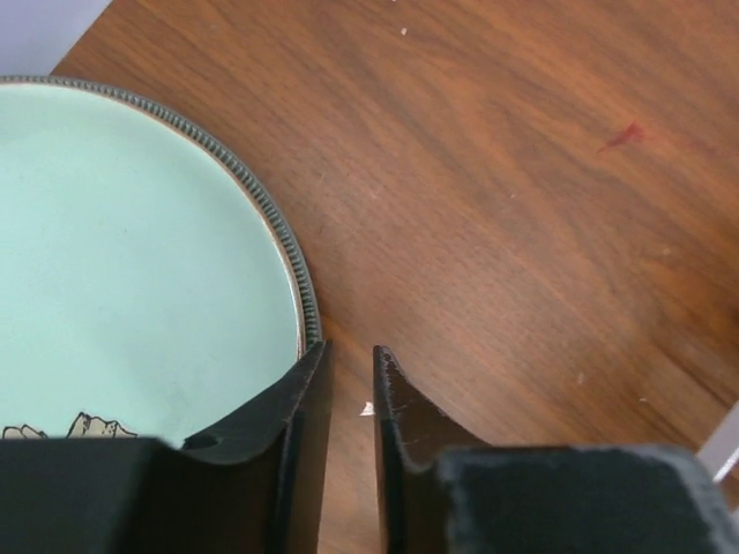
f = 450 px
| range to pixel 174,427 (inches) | 7.1 |
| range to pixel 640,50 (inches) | 8.9 |
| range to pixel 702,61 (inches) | 8.9 |
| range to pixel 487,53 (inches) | 8.7 |
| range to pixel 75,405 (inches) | 6.9 |
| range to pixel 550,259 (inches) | 8.9 |
